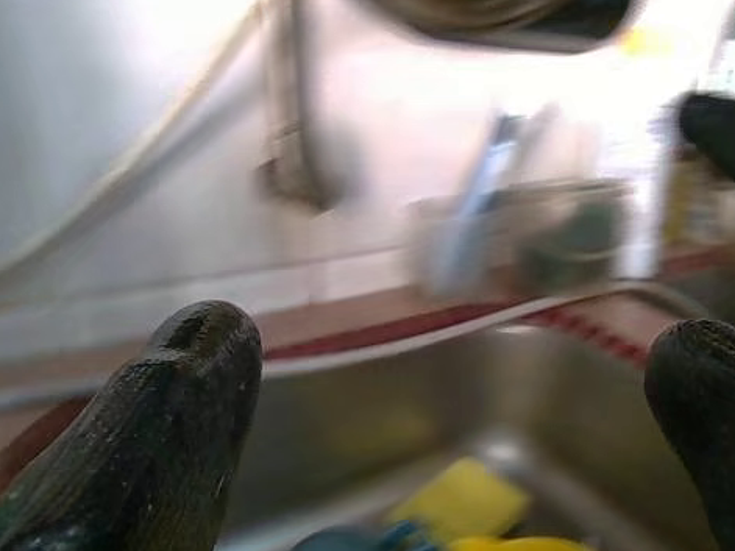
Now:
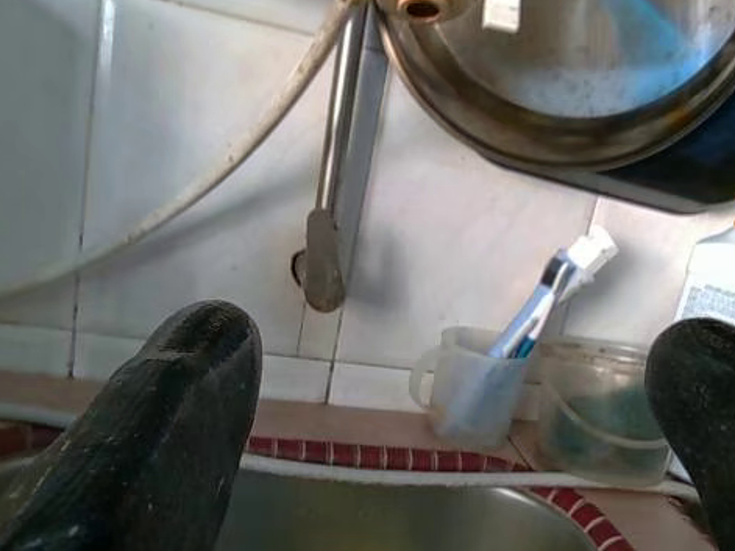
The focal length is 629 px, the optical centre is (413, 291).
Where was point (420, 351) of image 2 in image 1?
[394, 231]
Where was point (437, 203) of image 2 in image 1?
[377, 89]
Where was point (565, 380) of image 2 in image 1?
[526, 221]
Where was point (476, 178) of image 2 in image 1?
[406, 57]
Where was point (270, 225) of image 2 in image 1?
[232, 144]
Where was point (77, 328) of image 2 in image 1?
[68, 294]
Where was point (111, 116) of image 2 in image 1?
[42, 63]
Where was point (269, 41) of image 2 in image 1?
out of view
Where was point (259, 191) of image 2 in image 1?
[214, 112]
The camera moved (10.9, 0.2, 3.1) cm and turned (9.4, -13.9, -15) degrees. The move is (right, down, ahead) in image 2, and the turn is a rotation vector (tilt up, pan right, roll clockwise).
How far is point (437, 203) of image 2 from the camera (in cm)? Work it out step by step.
Match in image 1: (377, 89)
Lens distortion: small
Corrected for the turn = (377, 89) rotated by (-9.4, 13.9, 15) degrees = (568, 211)
Shift in x = 568 - 437 = 131 px
Pixels from centre = 568 - 413 = 155 px
Depth = (focal length · move right - pixels from centre · move ahead) / shift = (629 · 10.9 - 155 · 3.1) / 131 = (6856.1 - 480.5) / 131 = 6375.6 / 131 = 48.7 cm
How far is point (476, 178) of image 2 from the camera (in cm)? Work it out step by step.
Match in image 1: (406, 57)
Lens distortion: small
Corrected for the turn = (406, 57) rotated by (-9.4, 13.9, 15) degrees = (605, 188)
Shift in x = 605 - 476 = 129 px
Pixels from centre = 605 - 413 = 192 px
Depth = (focal length · move right - pixels from centre · move ahead) / shift = (629 · 10.9 - 192 · 3.1) / 129 = (6856.1 - 595.2) / 129 = 6260.9 / 129 = 48.5 cm
